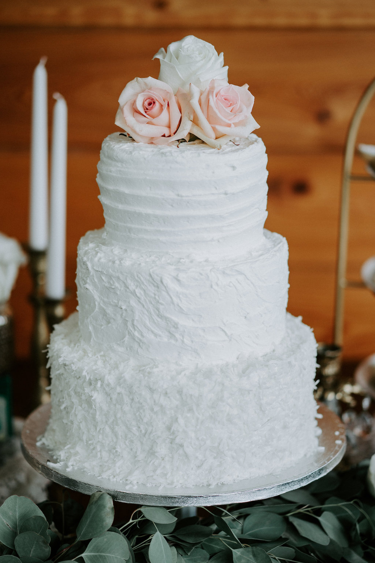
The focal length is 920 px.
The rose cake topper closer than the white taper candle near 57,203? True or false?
True
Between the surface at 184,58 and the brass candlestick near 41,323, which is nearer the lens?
The surface at 184,58, by the look of it.
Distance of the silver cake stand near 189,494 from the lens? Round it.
The silver cake stand near 189,494 sits about 82 cm away.
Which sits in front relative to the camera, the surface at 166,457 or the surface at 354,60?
The surface at 166,457, by the look of it.
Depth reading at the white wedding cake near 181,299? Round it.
About 84 cm from the camera.
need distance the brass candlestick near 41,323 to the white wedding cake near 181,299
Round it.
I get 35 cm.
